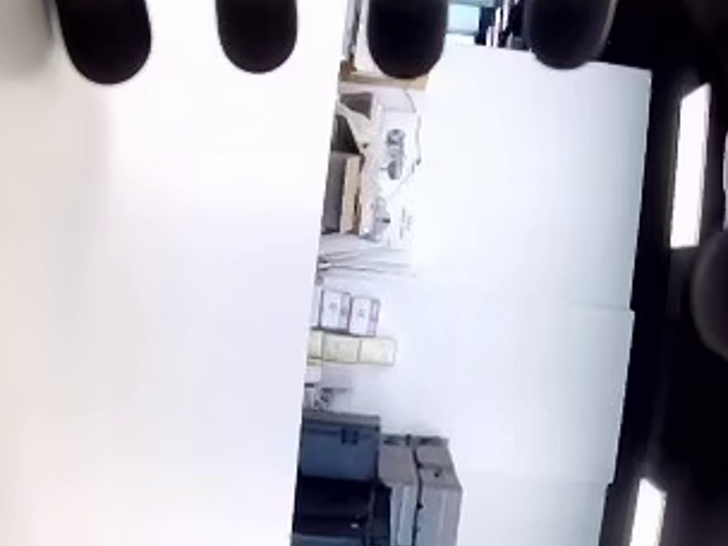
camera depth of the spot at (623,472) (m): 3.47
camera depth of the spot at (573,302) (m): 3.49
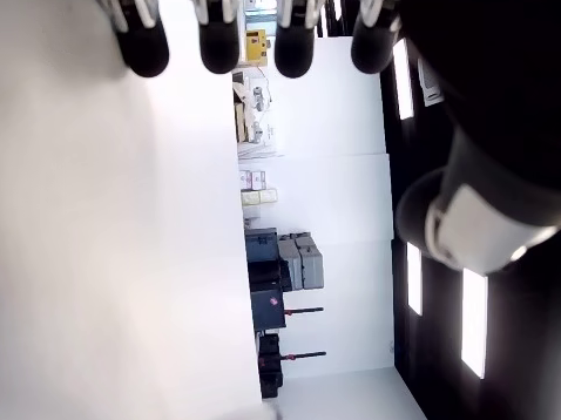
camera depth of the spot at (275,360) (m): 3.36
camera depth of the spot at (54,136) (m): 0.07
